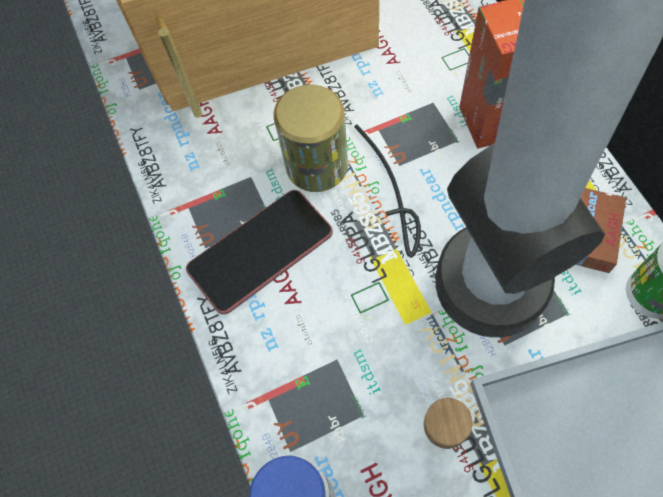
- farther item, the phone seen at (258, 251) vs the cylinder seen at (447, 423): The phone.
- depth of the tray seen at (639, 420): 62.2 centimeters.
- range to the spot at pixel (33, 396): 144.4 centimeters.
